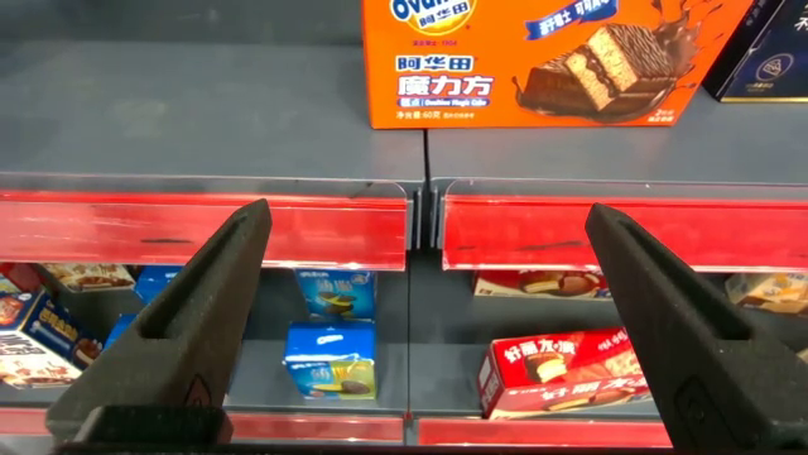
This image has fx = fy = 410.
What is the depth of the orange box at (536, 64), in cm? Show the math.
Actual size ~ 17.4 cm
Edges: (366, 64), (711, 64)
Apparent size = 711 - 366 = 345 px
Distance from the camera = focal length * actual size / apparent size = 410 * 17.4 / 345 = 20.7 cm
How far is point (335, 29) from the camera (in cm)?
30.4
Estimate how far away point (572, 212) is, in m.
0.21
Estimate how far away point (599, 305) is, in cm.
60.8
